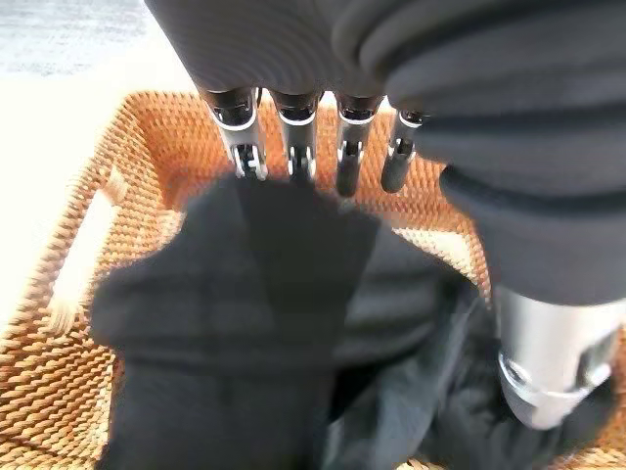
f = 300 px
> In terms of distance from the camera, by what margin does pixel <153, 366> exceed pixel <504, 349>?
The difference in camera distance, pixel <153, 366> minus pixel <504, 349>, is 7.0 cm.
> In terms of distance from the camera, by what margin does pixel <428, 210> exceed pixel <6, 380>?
The difference in camera distance, pixel <428, 210> minus pixel <6, 380>, is 18.7 cm.
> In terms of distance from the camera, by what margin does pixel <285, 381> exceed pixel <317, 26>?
The difference in camera distance, pixel <285, 381> minus pixel <317, 26>, is 9.2 cm.
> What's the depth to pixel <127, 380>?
The depth of pixel <127, 380> is 14.7 cm.
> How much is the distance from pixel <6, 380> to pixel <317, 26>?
The distance separating pixel <6, 380> and pixel <317, 26> is roughly 22.2 cm.
